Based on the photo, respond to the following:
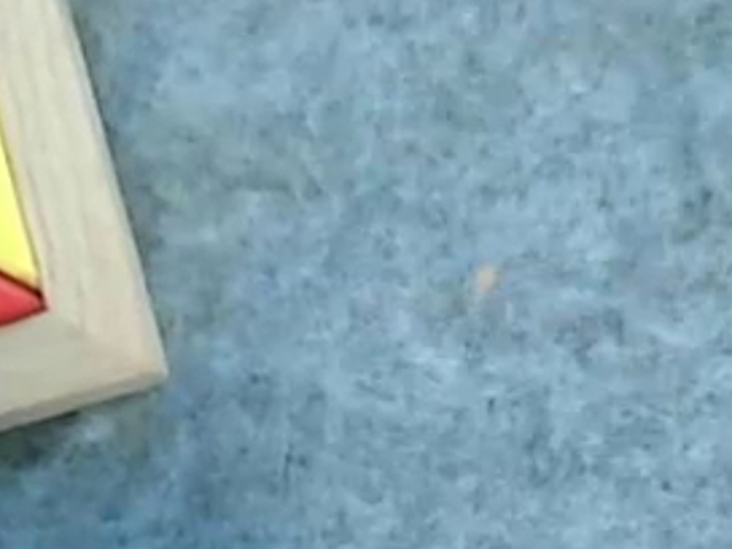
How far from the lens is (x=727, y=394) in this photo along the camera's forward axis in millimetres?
138

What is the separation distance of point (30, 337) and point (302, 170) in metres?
0.037

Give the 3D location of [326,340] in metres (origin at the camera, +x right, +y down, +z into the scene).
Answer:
(-0.005, 0.008, 0.140)

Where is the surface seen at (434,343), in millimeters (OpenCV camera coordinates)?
(8, 8, 140)

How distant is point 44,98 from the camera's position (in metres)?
0.138

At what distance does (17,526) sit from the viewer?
136 mm

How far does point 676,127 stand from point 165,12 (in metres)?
0.063

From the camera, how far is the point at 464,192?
144 millimetres

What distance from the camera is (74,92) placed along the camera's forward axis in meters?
0.139

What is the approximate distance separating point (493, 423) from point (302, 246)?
0.100ft

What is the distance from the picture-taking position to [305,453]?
0.450 ft

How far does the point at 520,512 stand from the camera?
0.444ft

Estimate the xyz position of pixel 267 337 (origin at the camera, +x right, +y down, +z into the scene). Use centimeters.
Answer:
(-1.1, 0.7, 14.0)

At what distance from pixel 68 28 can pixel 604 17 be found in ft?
0.206

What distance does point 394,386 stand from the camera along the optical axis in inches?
5.47

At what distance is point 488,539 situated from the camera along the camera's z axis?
0.442 ft

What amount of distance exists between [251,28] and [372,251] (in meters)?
0.031

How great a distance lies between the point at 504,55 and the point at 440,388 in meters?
0.041
